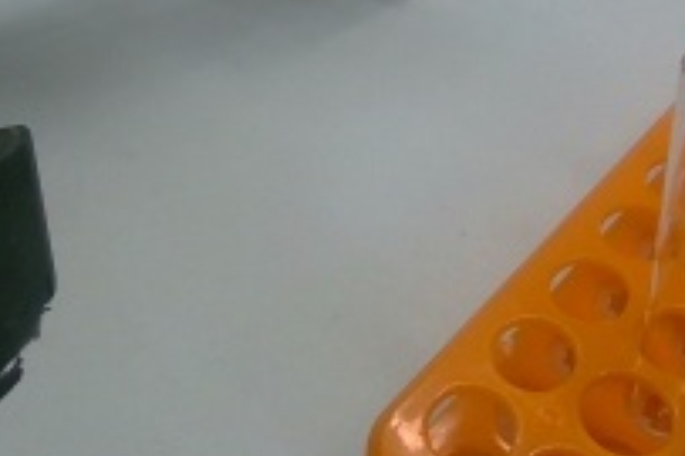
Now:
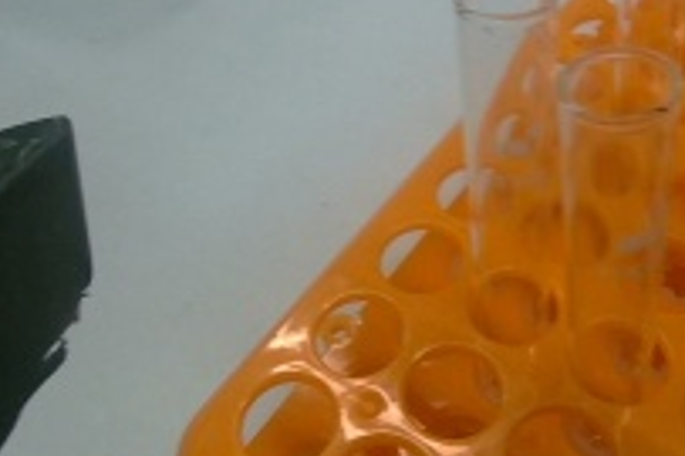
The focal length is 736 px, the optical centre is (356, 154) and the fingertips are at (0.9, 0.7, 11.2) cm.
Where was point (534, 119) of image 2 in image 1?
out of view
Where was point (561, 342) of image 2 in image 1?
out of view
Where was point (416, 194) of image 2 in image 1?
[581, 230]
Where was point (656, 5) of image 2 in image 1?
out of view
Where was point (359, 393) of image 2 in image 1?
[536, 406]
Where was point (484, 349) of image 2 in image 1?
[654, 379]
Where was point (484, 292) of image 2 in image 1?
[652, 326]
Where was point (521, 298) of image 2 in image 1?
out of view
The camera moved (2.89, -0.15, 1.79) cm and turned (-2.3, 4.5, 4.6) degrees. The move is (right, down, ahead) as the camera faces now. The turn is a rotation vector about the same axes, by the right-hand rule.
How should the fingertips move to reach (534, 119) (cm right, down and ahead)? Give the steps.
Same point in image 1: out of view, so can't triangulate
Depth ~ 11.9 cm
Right of the camera = (x - centre x) * depth / focal length = (534 - 356) * 11.9 / 736 = 2.9 cm
Down from the camera = (y - centre y) * depth / focal length = (119 - 154) * 11.9 / 736 = -0.6 cm
Offset = (right, down, depth) - fingertips = (2.9, -0.6, 11.9) - (0.9, 0.7, 11.2) = (2.0, -1.3, 0.7) cm
Would the fingertips close on that exact spot? maybe
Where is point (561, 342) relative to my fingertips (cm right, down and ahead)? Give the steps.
Same point in image 1: out of view, so can't triangulate
Depth ~ 13.9 cm
Right of the camera = (x - centre x) * depth / focal length = (561 - 356) * 13.9 / 736 = 3.9 cm
Down from the camera = (y - centre y) * depth / focal length = (342 - 154) * 13.9 / 736 = 3.6 cm
Offset = (right, down, depth) - fingertips = (3.9, 3.6, 13.9) - (0.9, 0.7, 11.2) = (3.0, 2.9, 2.7) cm
Would the fingertips close on that exact spot? no
